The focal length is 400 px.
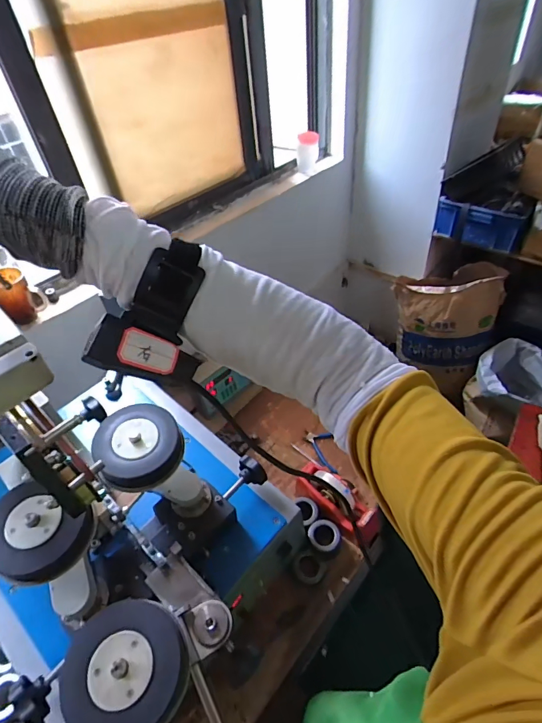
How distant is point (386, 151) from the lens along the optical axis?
4.978ft

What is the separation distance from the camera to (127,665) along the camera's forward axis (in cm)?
45.1

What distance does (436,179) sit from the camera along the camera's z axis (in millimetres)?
1385

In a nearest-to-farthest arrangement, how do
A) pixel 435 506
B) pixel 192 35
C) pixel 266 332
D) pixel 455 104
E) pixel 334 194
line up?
1. pixel 435 506
2. pixel 266 332
3. pixel 192 35
4. pixel 455 104
5. pixel 334 194

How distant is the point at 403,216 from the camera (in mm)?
1607

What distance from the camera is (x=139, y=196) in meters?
1.158

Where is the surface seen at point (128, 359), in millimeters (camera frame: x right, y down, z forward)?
(-91, -1, 259)

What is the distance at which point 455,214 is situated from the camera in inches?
55.16

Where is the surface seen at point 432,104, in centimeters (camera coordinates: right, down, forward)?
(52.2, -82.9, 130.3)

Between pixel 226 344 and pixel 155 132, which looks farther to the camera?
pixel 155 132

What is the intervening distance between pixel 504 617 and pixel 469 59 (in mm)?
1468

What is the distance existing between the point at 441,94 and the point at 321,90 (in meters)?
0.417

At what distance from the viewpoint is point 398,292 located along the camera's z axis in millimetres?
1639

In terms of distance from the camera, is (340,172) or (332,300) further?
(332,300)

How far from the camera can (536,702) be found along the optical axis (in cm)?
17.7

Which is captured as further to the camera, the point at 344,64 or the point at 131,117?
the point at 344,64

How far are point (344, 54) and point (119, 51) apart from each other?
76.5 cm

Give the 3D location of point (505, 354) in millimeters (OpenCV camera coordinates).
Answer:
(1002, -30, 1725)

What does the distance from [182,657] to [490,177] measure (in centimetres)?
140.9

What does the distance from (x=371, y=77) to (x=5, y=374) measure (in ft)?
5.399

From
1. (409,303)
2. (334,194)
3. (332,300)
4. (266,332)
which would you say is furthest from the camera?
(332,300)

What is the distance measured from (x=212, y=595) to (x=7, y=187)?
1.944 ft

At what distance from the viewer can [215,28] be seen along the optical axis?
3.440ft
